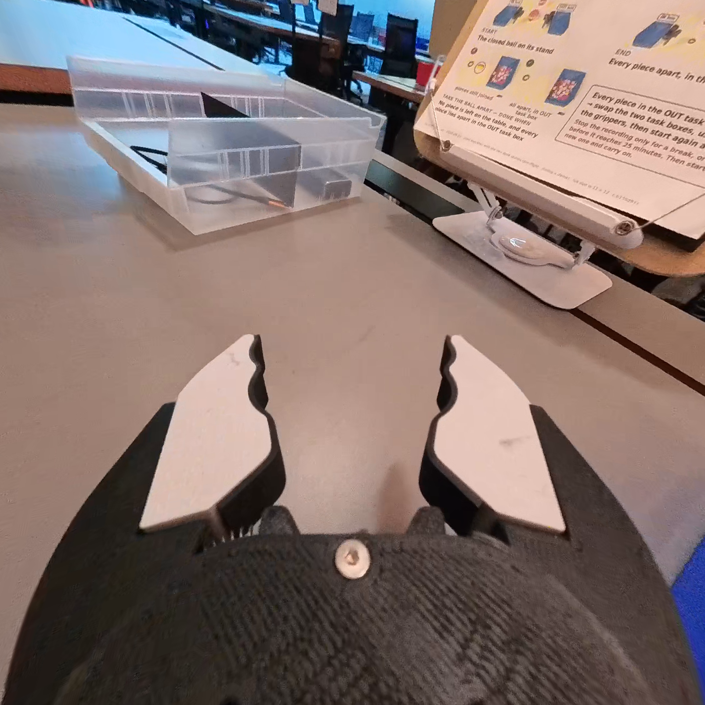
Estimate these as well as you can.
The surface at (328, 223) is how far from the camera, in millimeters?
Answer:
The camera is 383 mm from the surface at (328, 223).
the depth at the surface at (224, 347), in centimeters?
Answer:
The camera is 22 cm from the surface at (224, 347).
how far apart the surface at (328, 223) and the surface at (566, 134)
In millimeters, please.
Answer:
It's about 254 mm.
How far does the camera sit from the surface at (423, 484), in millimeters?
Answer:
About 78 mm.
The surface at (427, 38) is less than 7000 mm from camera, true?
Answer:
Yes
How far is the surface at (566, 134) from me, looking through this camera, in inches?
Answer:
That's 11 in.
